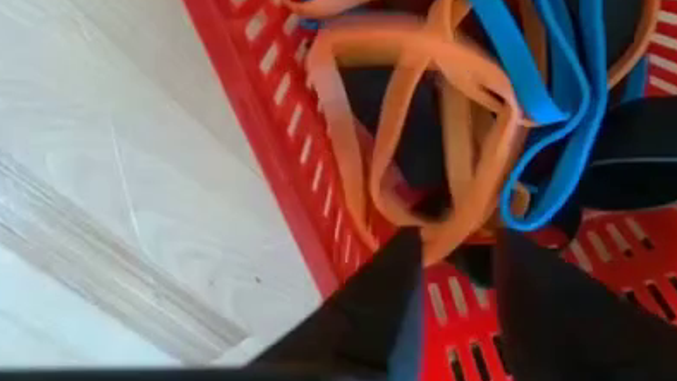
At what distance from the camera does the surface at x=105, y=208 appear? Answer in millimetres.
177 millimetres
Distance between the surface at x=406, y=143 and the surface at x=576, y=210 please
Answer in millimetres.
55 millimetres
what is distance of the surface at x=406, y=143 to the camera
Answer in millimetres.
139 millimetres
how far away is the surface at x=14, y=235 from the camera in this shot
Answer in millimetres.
180 millimetres
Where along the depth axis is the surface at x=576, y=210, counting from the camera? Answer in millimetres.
153 millimetres
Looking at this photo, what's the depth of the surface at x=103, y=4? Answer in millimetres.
146 millimetres
